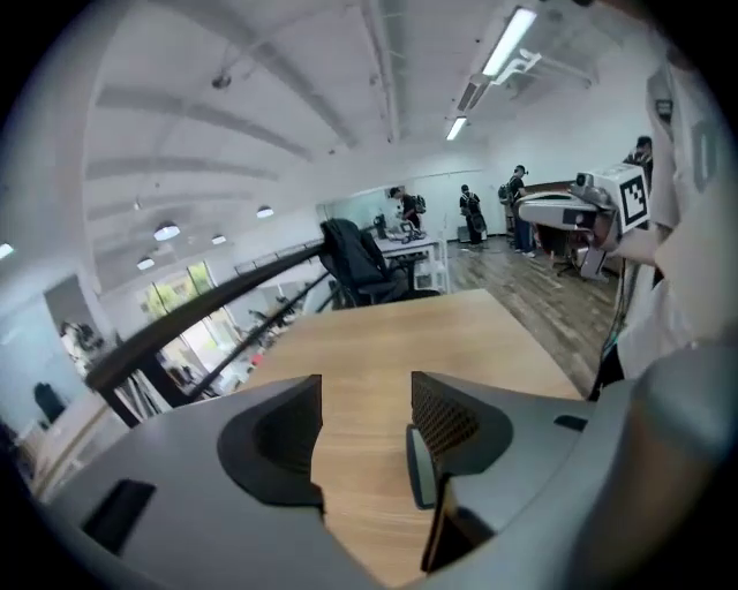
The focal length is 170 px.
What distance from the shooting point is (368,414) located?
0.29 meters

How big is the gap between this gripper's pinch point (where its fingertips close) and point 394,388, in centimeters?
27.6

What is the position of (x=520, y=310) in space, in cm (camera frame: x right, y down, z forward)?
(173.7, 21.5, 161.3)

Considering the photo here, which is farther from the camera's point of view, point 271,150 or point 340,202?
point 340,202

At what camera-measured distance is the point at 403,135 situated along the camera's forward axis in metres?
4.07

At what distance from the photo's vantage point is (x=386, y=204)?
5.40 meters

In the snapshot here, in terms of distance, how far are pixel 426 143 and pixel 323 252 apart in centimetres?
549.5

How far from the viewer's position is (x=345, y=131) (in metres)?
3.62

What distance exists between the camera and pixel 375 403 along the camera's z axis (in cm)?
31.2

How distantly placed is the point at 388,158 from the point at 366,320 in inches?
228.64

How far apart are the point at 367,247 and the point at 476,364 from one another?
4.093ft

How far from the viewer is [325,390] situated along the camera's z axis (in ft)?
1.21

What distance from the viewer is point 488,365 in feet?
1.04

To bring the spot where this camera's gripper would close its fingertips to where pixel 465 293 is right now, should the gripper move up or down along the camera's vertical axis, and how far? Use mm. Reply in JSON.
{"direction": "up", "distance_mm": 47}

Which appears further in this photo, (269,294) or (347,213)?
(269,294)

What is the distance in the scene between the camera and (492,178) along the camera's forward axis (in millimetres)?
4125

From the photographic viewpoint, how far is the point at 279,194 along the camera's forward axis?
544.8 cm

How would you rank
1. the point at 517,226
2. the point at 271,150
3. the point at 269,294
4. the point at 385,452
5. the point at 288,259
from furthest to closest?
1. the point at 269,294
2. the point at 271,150
3. the point at 517,226
4. the point at 288,259
5. the point at 385,452

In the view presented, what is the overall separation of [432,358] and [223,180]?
6381 millimetres

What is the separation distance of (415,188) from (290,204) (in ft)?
14.20

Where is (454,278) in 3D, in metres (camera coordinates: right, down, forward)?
(1.487, -0.231, 2.805)

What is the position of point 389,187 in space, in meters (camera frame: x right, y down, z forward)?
(0.662, -3.271, 4.963)

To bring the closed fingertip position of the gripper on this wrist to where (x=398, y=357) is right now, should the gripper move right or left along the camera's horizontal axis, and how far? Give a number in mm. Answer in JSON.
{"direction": "right", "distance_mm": 68}

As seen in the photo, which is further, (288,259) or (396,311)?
(288,259)

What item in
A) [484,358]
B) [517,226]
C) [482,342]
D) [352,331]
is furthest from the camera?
[517,226]

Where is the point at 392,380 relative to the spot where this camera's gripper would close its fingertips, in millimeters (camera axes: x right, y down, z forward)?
(46, 142, 246)

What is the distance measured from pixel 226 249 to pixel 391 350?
8615mm
